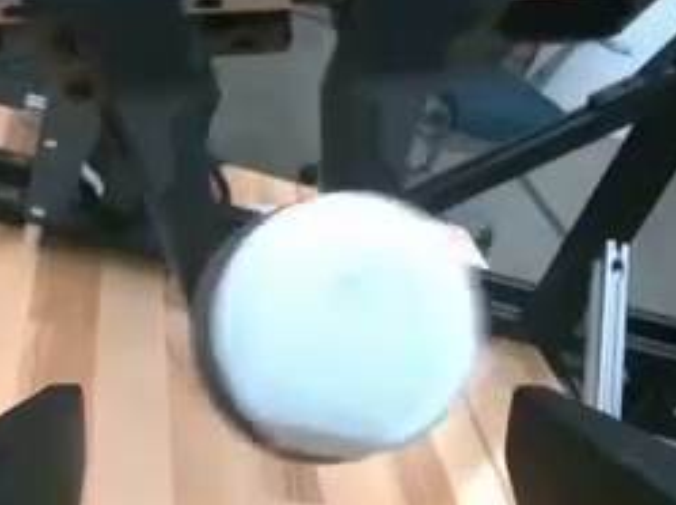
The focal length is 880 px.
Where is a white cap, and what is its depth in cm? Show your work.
Location: (343, 321)
Opposite edges: (211, 310), (481, 340)
Span in pixels = sqrt((481 - 211)**2 + (340 - 310)**2) = 272 px
True span ~ 2.7 cm
Distance from the camera = focal length * true span / span in pixels = 880 * 2.7 / 272 = 8.7 cm
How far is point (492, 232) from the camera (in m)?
3.046
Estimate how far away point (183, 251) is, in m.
0.168
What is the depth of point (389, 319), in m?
0.087
